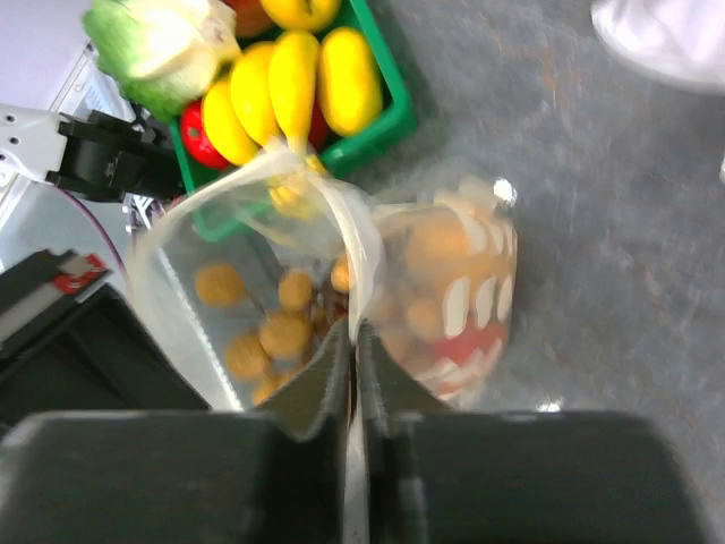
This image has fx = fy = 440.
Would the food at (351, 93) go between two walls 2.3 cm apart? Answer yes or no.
No.
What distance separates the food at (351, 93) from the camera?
0.349 m.
